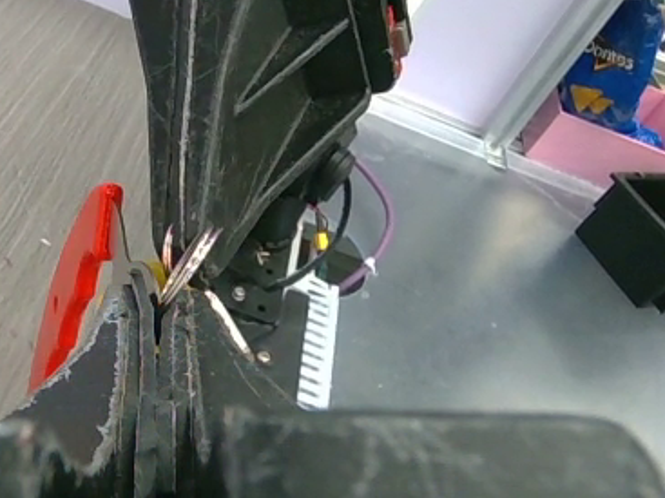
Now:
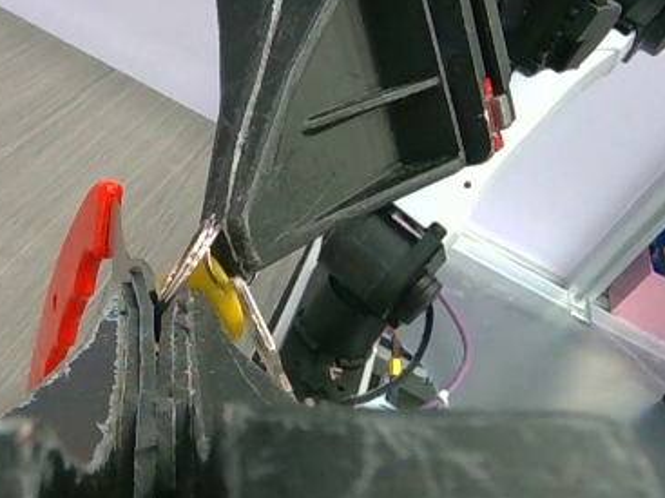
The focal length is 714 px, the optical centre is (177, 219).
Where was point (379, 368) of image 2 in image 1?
[306, 246]
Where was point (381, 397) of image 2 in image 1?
[310, 273]
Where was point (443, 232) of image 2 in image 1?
hidden
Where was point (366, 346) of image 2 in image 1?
[291, 227]
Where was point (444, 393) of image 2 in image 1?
[371, 260]
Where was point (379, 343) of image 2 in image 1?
[303, 221]
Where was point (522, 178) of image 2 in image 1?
[431, 33]
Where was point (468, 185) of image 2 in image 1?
hidden
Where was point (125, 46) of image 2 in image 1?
out of view
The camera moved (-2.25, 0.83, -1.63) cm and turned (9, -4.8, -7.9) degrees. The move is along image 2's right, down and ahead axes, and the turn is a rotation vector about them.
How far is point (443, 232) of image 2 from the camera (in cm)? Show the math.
Same point in image 1: hidden, so can't triangulate
Depth ≈ 50.7 cm
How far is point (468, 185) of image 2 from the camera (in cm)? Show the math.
Same point in image 1: hidden, so can't triangulate
Depth ≈ 49.9 cm
